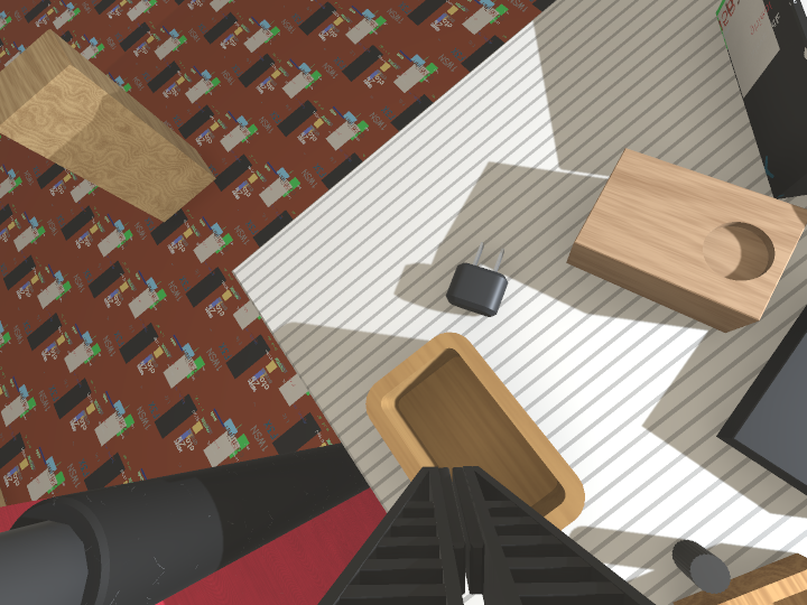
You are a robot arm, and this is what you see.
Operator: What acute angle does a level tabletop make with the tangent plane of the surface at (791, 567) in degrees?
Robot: 90
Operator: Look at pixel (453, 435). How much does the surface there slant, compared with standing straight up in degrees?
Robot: 90
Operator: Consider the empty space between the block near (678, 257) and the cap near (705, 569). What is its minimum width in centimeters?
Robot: 11
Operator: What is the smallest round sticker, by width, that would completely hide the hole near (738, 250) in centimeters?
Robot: 3
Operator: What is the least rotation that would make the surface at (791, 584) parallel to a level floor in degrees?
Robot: 0
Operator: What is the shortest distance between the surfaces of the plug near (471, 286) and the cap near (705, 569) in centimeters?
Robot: 14
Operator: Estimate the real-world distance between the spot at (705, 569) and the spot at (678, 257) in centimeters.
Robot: 14
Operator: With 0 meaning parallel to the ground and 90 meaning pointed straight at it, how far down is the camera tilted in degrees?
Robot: 71
